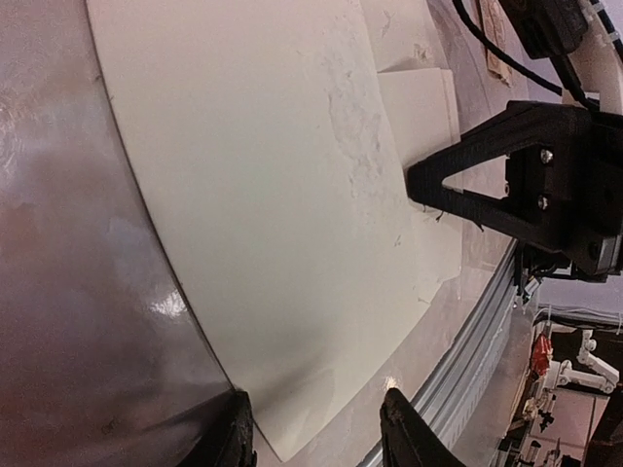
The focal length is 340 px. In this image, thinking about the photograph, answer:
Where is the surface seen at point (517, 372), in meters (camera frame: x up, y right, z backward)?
(-0.260, 0.385, -0.534)

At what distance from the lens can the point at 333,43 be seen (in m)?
0.111

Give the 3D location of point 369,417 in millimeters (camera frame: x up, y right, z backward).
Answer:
(-90, 28, -150)

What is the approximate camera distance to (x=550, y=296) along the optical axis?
2.057 ft

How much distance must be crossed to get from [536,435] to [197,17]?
4.632m

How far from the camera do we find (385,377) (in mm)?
156

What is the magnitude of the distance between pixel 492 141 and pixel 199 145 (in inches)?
4.55

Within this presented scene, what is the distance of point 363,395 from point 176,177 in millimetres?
122

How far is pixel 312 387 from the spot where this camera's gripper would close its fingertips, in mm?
24

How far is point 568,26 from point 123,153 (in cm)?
16.9

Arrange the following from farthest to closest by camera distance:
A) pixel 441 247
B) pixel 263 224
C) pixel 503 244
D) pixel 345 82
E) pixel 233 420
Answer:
pixel 503 244
pixel 441 247
pixel 345 82
pixel 263 224
pixel 233 420

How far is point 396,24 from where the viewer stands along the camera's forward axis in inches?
5.60

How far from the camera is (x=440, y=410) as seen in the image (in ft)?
0.731

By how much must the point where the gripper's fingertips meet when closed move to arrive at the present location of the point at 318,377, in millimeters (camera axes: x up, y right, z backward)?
(-2, 1, -25)

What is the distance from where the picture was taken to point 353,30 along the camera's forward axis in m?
0.118

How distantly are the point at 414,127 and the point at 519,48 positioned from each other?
0.475 m

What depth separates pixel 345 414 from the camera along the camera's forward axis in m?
0.134

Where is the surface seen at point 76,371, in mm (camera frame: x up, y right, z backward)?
(-30, -52, -60)

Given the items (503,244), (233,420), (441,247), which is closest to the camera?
(233,420)

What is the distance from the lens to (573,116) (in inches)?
4.25

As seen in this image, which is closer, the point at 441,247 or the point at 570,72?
the point at 570,72

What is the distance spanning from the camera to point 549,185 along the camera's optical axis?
12.4cm

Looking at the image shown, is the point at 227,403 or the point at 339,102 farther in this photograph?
the point at 339,102

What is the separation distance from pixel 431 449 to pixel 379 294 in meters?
0.085

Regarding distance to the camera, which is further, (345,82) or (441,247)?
(441,247)

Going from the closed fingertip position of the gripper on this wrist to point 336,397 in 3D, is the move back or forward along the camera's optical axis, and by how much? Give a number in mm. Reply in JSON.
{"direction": "forward", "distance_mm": 34}

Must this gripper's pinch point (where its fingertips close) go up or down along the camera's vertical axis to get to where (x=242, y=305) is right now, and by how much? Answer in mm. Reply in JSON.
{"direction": "up", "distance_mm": 31}
